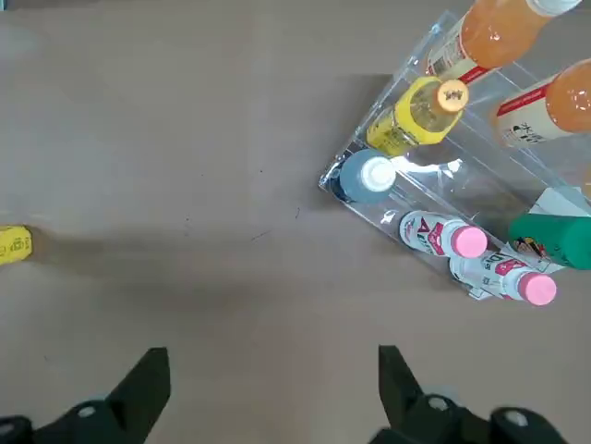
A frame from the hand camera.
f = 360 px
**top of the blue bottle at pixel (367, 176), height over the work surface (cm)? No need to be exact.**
22cm.

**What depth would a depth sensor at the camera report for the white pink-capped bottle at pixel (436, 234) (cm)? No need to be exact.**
48cm.

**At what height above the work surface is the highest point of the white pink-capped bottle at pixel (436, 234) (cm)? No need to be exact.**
20cm.

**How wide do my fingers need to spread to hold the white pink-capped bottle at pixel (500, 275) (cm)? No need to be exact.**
6cm.

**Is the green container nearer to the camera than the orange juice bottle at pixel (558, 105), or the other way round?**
The orange juice bottle.

